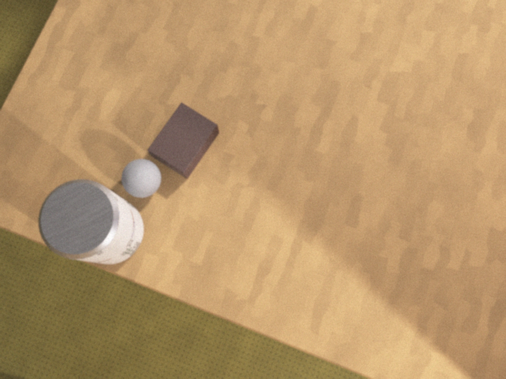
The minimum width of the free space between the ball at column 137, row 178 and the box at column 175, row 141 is 0.3 inches.
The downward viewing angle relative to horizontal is 79°.
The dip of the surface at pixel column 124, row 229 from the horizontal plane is 90°.
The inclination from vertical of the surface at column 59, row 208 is 90°.
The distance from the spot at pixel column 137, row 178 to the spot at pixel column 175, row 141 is 2.3 inches.
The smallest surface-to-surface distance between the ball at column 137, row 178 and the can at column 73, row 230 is 0.3 inches.
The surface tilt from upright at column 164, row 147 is 90°.
